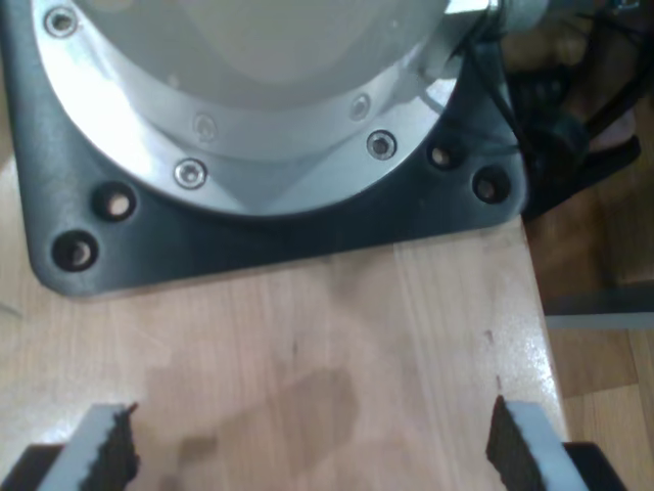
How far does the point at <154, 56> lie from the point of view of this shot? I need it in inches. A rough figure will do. 4 in.
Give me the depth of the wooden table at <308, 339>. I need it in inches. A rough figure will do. 7 in.
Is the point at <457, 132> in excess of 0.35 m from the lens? No.
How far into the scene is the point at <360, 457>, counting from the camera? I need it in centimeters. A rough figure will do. 19 cm.
